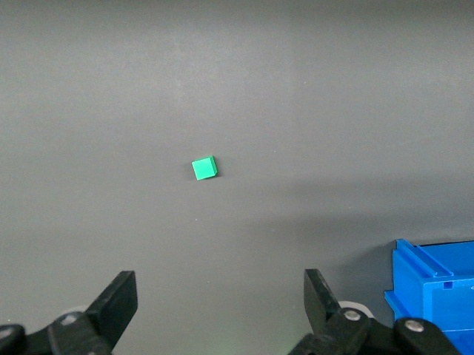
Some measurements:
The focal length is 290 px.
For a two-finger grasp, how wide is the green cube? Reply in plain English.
That'd be about 4.4 cm.
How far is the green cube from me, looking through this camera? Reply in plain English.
53.3 cm.
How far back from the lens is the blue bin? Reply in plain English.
Maybe 44.5 cm.
